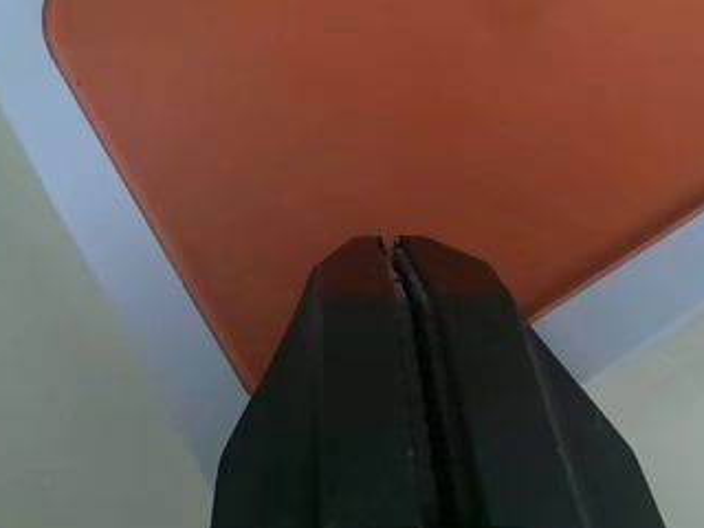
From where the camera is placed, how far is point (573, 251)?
0.101 metres

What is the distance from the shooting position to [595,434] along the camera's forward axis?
0.229ft

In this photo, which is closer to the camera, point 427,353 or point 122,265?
point 427,353

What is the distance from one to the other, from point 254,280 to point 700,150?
56 millimetres

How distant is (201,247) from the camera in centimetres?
10.1

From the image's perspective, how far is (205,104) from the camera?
10.6 centimetres

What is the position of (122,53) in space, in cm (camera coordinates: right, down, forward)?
(-2.9, -2.7, 10.8)

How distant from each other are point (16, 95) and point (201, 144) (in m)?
0.026

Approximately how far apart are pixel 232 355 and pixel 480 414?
0.039 meters

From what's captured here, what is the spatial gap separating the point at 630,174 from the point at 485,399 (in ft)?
0.152

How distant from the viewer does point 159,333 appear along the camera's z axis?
100mm

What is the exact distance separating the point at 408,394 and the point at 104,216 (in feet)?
0.169

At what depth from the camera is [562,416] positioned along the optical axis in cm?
6.9

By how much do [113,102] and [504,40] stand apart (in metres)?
0.049

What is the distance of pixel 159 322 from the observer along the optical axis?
101 millimetres

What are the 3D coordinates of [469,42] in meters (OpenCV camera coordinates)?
(0.014, -0.027, 0.106)

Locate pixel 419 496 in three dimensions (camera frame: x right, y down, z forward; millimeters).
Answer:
(5, 16, 62)

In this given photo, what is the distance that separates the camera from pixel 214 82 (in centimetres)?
10.6

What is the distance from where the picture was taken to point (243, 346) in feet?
0.319
